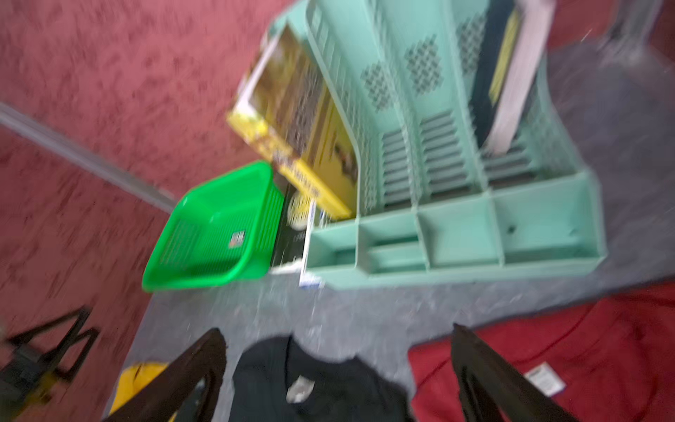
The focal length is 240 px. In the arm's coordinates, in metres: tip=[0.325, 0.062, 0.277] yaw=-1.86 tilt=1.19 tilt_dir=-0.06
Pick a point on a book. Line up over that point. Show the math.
Book: pixel (284, 116)
Spot straight below the gripper: (446, 383)
Offset right in the picture ≈ -0.083 m
Offset up in the picture ≈ 0.241 m
Picture right, in the arm's axes = (cos(yaw), sin(yaw)) = (cos(-1.86), sin(-1.86)) = (-0.285, -0.958)
Picture up, in the arm's axes = (-sin(yaw), cos(yaw)) = (0.958, -0.285)
Move = offset right * picture right + offset up * picture up = -0.083 * (-0.285, -0.958) + 0.241 * (0.958, -0.285) = (0.255, 0.011) m
New position = tip + move = (0.325, 0.062) + (0.255, 0.011) = (0.580, 0.073) m
Distance to move = sqrt(0.255^2 + 0.011^2) = 0.255 m
Already lined up (within 0.02 m)? 0.255 >= 0.02, so no
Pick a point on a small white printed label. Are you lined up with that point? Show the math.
Small white printed label: pixel (540, 375)
Spot straight below the gripper: (446, 383)
Offset right in the picture ≈ 0.088 m
Offset up in the picture ≈ 0.003 m
Picture right, in the arm's axes = (cos(yaw), sin(yaw)) = (cos(-1.86), sin(-1.86)) = (-0.285, -0.958)
Picture up, in the arm's axes = (-sin(yaw), cos(yaw)) = (0.958, -0.285)
Move = offset right * picture right + offset up * picture up = 0.088 * (-0.285, -0.958) + 0.003 * (0.958, -0.285) = (-0.022, -0.085) m
New position = tip + move = (0.325, 0.062) + (-0.022, -0.085) = (0.303, -0.023) m
Distance to move = sqrt((-0.022)^2 + (-0.085)^2) = 0.088 m
Lined up (within 0.02 m)? 0.088 >= 0.02, so no
